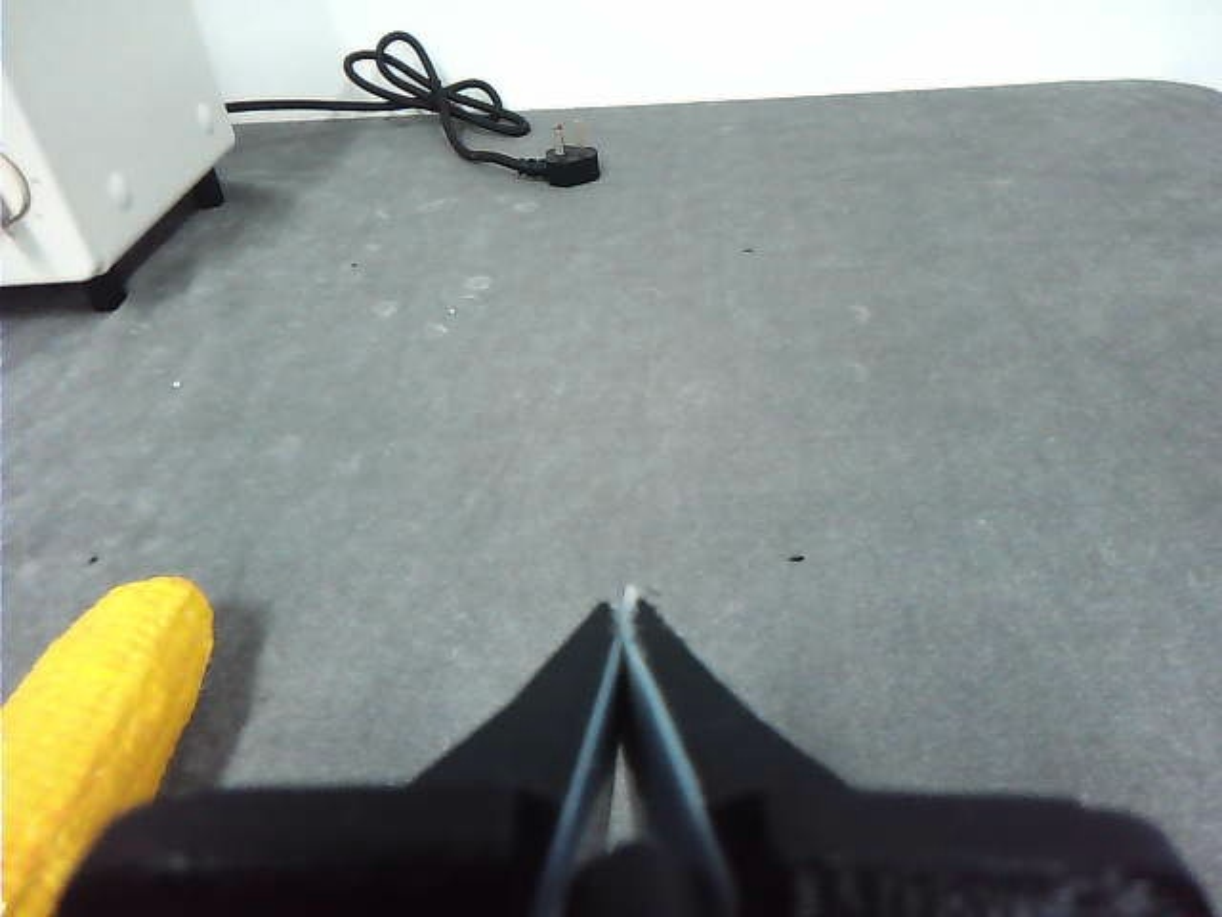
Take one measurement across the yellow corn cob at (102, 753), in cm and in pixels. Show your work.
Actual span ≈ 4.2 cm
Edges: (18, 686), (153, 793)
Span in the image = √((153 − 18)² + (793 − 686)²) = 172 px
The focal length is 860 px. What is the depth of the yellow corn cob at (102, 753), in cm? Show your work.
Distance = focal length × actual span / span in the image = 860 × 4.2 / 172 = 21.0 cm
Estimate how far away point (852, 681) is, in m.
0.250
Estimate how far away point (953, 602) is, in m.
0.271
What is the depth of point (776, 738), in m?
0.089
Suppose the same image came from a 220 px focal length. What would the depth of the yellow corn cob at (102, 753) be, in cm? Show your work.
Distance = focal length × actual span / span in the image = 220 × 4.2 / 172 = 5.4 cm
